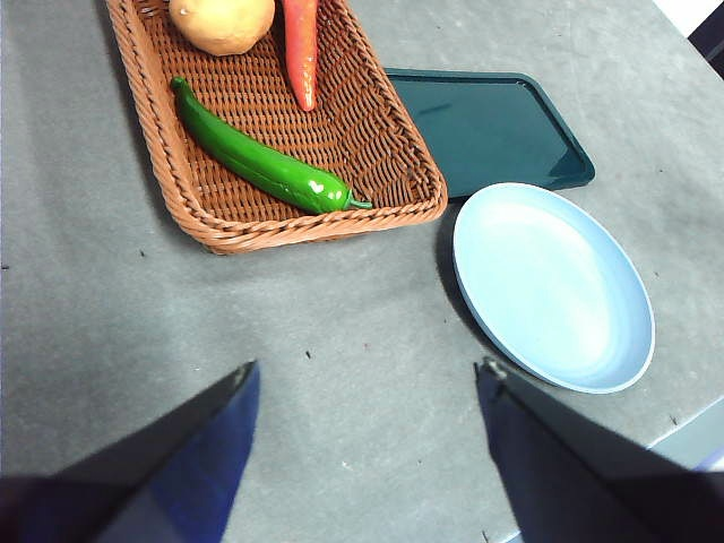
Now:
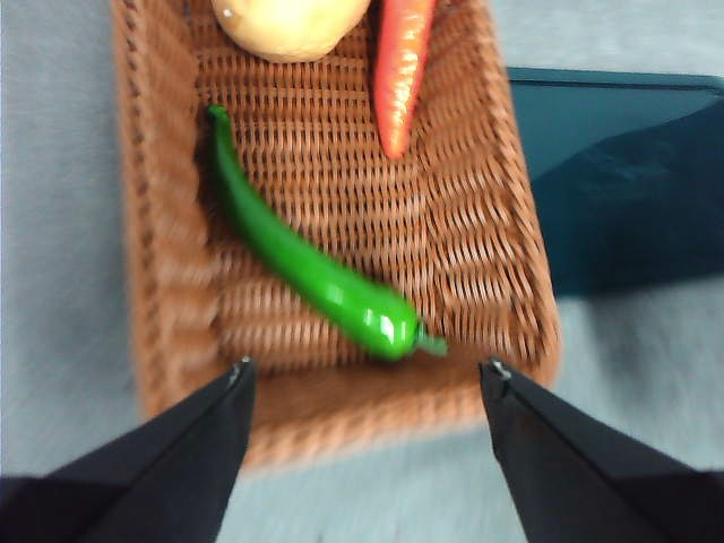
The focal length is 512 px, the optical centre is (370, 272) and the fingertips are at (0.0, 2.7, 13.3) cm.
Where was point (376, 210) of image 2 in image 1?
[303, 143]
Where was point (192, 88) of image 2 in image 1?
[160, 70]
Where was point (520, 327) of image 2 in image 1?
[417, 182]
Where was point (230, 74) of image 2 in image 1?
[184, 66]
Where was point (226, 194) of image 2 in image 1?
[196, 124]
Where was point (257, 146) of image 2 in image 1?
[211, 106]
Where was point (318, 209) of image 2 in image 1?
[262, 141]
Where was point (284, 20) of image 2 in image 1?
[221, 15]
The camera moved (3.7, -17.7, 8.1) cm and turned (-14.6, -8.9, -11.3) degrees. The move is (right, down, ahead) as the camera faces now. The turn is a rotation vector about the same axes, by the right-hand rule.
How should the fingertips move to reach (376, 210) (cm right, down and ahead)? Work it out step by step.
Same point in image 1: (303, 143)
Lens distortion: small
With the camera's turn undone = (303, 143) rotated by (14.6, 8.9, 11.3) degrees = (423, -11)
Disparity in y = -11 - 210 = -221 px
Pixels from centre = -11 - 272 = -283 px
Depth = (focal length × move down - pixels from centre × move ahead) / disparity = (512 × (-17.7) - (-283) × 8.1) / (-221) = (-9062.4 - (-2292.3)) / (-221) = -6770.1 / (-221) = 30.6 cm
Right of the camera = (x - centre x) × depth / focal length = (376 - 370) × 30.6 / 512 = 0.4 cm
Down from the camera = (y - centre y) × depth / focal length = (210 - 272) × 30.6 / 512 = -3.7 cm
Offset = (right, down, depth) - fingertips = (0.4, -3.7, 30.6) - (0.0, 2.7, 13.3) = (0.4, -6.4, 17.3) cm
Between the fingers? no
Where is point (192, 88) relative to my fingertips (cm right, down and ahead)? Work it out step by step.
Same point in image 1: (160, 70)
Lens distortion: small
With the camera's turn undone = (160, 70) rotated by (14.6, 8.9, 11.3) degrees = (284, -122)
Disparity in y = -122 - 88 = -210 px
Pixels from centre = -122 - 272 = -394 px
Depth = (focal length × move down - pixels from centre × move ahead) / disparity = (512 × (-17.7) - (-394) × 8.1) / (-210) = (-9062.4 - (-3191.4)) / (-210) = -5871 / (-210) = 28.0 cm
Right of the camera = (x - centre x) × depth / focal length = (192 - 370) × 28.0 / 512 = -9.7 cm
Down from the camera = (y - centre y) × depth / focal length = (88 - 272) × 28.0 / 512 = -10.1 cm
Offset = (right, down, depth) - fingertips = (-9.7, -10.1, 28.0) - (0.0, 2.7, 13.3) = (-9.7, -12.8, 14.7) cm
Between the fingers? no
